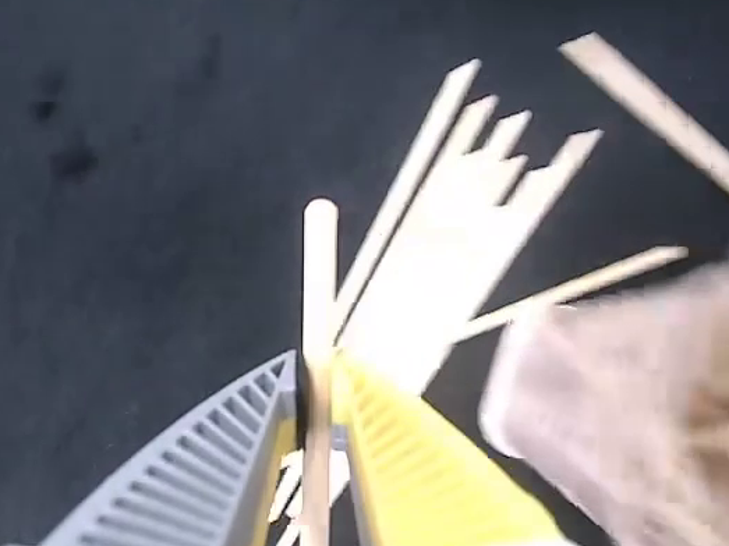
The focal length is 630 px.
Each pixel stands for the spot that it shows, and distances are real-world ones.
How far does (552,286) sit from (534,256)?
16 millimetres

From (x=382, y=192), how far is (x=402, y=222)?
1.7 cm

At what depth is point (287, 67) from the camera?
302 millimetres

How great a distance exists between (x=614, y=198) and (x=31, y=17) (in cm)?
29.1

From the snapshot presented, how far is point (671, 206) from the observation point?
1.000 ft

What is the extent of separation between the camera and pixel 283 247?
0.981ft

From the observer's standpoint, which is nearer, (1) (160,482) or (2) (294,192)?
(1) (160,482)

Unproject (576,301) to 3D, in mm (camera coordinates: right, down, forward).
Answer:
(99, 13, 302)

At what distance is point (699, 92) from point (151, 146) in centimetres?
26.1

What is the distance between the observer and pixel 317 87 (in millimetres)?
302

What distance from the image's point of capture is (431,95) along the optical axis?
0.995 ft

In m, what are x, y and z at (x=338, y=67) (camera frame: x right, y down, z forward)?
(-0.013, -0.098, 0.302)

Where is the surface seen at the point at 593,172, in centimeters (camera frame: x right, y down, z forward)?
(10.8, -4.8, 30.4)

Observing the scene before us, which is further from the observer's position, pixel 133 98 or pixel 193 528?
pixel 133 98

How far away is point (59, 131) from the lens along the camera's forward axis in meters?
0.298

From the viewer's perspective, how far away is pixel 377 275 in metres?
0.299

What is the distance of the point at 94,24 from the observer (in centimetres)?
30.0

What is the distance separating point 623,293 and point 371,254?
0.119 metres

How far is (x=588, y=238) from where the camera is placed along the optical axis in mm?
304

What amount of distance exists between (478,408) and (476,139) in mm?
127

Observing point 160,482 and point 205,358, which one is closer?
point 160,482
